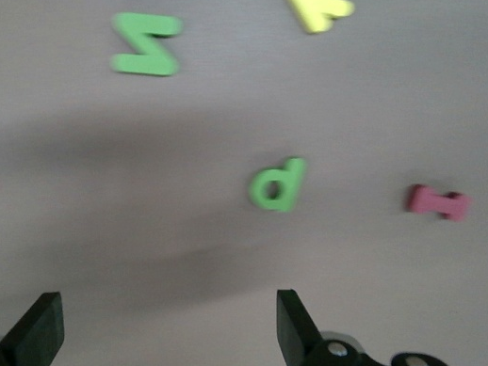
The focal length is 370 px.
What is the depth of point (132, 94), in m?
0.197
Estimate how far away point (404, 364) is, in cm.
9.5
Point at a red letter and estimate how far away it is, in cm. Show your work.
Pixel: (436, 202)
Endpoints: (407, 196), (466, 208)
Size in pixels = sqrt((466 - 407)**2 + (208 - 196)**2) = 60 px
True size ~ 3.4 cm
Depth = focal length * true size / size in pixels = 370 * 3.4 / 60 = 21.0 cm
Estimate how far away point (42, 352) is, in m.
0.128
